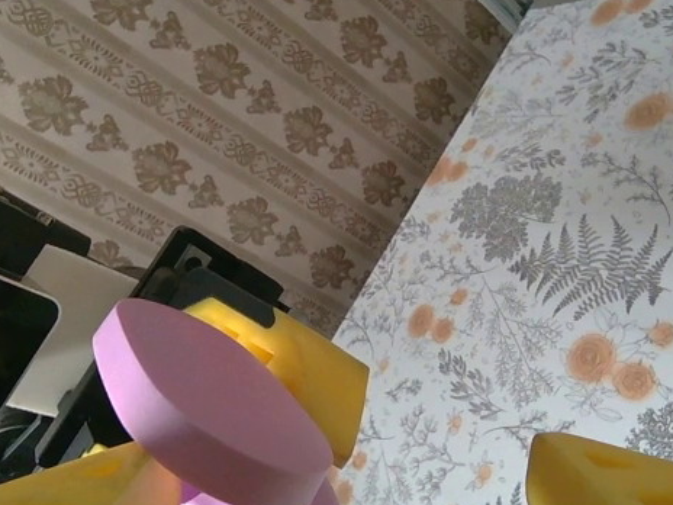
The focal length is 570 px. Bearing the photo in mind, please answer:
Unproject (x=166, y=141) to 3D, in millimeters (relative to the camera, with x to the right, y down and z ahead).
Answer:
(-209, -136, 697)

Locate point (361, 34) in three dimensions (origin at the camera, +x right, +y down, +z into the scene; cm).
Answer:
(3.4, -29.3, 75.6)

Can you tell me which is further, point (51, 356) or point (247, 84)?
point (247, 84)

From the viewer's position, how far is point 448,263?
640 millimetres

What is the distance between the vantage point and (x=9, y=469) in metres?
0.269

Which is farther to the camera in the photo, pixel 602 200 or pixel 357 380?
pixel 602 200

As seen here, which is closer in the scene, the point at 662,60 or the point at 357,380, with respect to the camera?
the point at 357,380

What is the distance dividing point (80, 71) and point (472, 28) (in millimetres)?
532

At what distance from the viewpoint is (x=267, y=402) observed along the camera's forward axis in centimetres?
10.2

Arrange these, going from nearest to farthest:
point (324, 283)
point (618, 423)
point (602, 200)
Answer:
1. point (618, 423)
2. point (602, 200)
3. point (324, 283)

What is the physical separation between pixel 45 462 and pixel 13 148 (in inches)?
22.40

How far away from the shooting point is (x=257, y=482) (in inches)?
3.19

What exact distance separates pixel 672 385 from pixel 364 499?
31.8 centimetres

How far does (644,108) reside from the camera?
51.7 centimetres

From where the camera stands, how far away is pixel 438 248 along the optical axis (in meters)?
0.668

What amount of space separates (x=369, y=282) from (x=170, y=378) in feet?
2.206

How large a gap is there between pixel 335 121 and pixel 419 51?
0.159 metres

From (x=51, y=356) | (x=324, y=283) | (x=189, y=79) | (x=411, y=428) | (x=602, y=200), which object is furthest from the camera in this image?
(x=324, y=283)

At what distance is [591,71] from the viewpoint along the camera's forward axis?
59.9cm

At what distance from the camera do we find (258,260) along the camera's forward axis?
0.779 meters

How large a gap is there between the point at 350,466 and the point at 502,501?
20.4 cm

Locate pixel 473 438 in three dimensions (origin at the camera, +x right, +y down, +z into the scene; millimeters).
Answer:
(121, 164, 498)

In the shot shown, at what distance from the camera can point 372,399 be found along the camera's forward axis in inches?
24.99
